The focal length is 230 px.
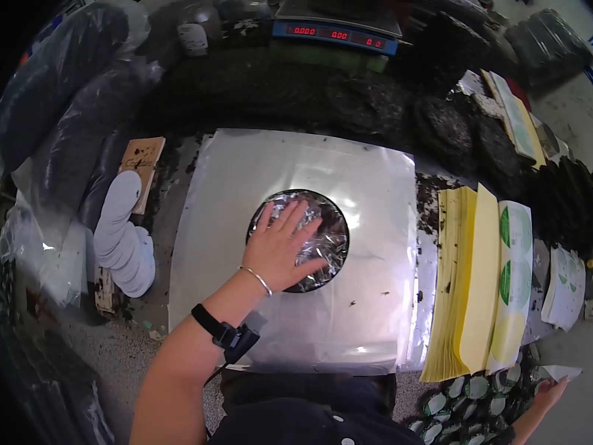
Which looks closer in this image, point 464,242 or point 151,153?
point 464,242

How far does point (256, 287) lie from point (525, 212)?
0.777 m

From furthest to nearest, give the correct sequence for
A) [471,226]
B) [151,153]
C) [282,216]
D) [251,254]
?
[151,153] > [471,226] > [282,216] > [251,254]

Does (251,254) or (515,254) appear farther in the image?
(515,254)

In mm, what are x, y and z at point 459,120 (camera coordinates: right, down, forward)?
(463, -311, 495)

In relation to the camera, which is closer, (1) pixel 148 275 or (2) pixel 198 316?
(2) pixel 198 316

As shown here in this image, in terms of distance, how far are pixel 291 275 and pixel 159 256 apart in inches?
12.55

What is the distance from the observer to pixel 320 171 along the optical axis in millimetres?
490

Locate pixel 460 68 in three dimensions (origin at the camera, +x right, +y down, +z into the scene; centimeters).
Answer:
(51.2, -52.4, 47.5)

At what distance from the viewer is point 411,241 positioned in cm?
46.6

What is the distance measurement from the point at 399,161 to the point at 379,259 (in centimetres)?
24.6

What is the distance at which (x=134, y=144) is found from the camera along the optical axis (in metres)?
0.493

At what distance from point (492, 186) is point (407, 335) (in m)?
0.513

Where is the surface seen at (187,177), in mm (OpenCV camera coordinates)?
(-260, -108, 491)

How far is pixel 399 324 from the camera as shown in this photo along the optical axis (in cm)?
41.3

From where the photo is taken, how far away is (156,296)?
42.8cm

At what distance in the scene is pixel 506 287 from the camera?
1.311ft

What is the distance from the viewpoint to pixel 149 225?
1.518ft

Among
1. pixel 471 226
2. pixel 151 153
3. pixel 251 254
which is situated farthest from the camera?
pixel 151 153

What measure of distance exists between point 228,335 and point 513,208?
0.775 m

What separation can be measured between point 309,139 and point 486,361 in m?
0.761

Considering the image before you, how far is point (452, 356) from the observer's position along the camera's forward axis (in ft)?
1.210

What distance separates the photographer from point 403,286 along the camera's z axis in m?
0.436
